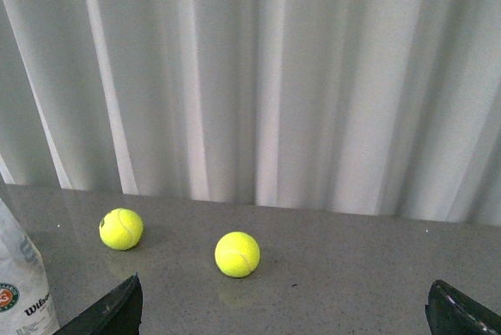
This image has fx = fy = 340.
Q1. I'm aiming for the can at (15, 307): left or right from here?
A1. Left, that's it.

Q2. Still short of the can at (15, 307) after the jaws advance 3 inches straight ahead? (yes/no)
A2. Yes.

